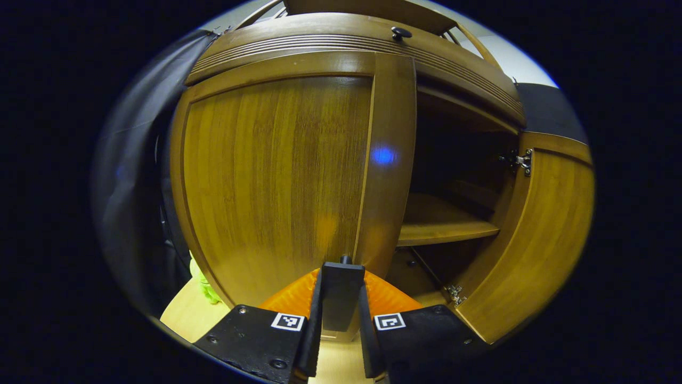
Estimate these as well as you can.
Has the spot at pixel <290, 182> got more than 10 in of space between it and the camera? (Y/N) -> N
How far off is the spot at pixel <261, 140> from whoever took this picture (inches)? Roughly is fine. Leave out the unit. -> 5
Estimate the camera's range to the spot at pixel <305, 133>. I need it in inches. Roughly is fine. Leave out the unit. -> 4
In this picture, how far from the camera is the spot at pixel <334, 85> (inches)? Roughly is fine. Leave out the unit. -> 4
